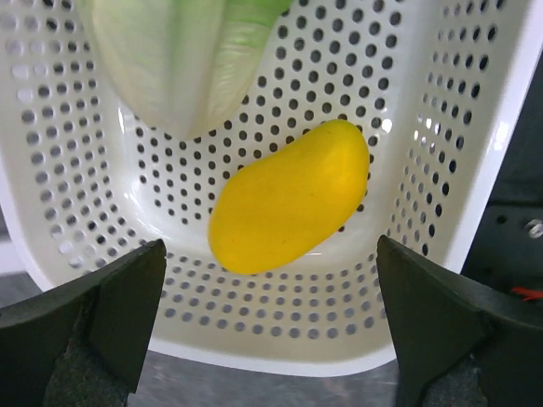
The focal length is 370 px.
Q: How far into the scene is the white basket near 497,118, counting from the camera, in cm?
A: approx. 14.1 cm
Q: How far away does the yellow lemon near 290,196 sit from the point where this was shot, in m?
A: approx. 0.204 m
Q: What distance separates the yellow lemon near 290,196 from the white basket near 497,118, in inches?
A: approx. 4.1 in
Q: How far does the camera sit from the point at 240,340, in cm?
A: approx. 22.6 cm
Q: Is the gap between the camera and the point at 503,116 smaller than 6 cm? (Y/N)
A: N
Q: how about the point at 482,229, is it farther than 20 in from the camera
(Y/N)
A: N
